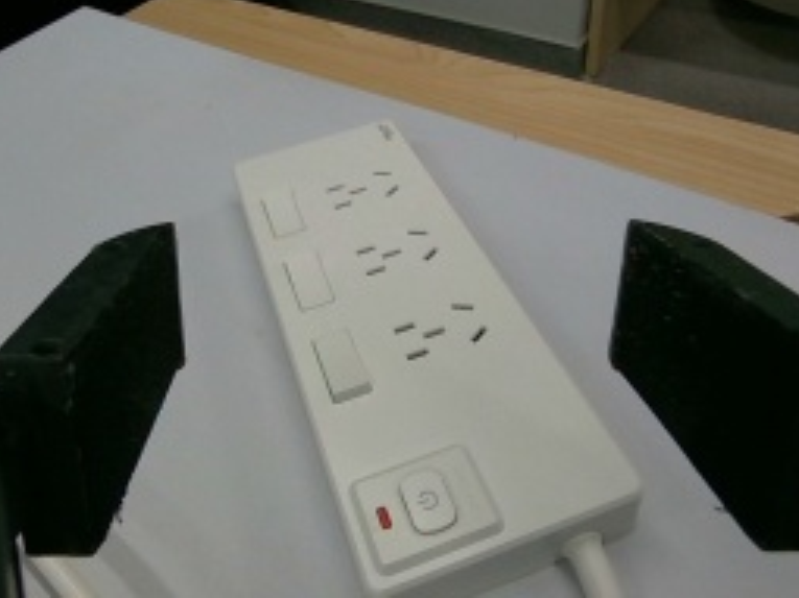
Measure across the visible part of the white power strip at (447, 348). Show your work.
Real span ≈ 8.2 cm
Endpoints: (305, 394), (528, 323)
Apparent span = √((528 - 305)² + (394 - 323)²) = 234 px
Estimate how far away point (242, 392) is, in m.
0.267
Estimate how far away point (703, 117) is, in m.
0.386
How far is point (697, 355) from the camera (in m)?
0.085
